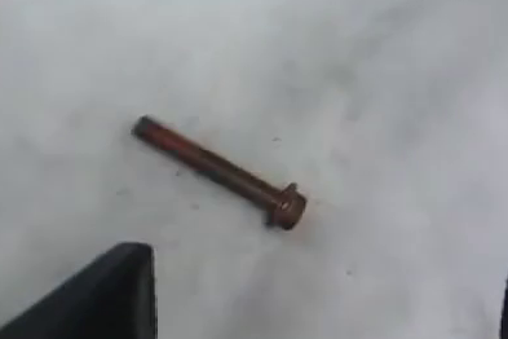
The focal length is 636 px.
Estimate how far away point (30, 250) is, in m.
0.219
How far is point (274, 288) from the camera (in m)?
0.250
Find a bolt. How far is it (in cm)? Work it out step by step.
Location: (221, 171)
Edge pixels: (141, 140), (301, 214)
Size in pixels = sqrt((301 - 141)**2 + (214 - 140)**2) = 176 px
Real size ~ 6.9 cm
Depth = focal length * real size / size in pixels = 636 * 6.9 / 176 = 24.9 cm
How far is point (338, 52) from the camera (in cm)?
30.2
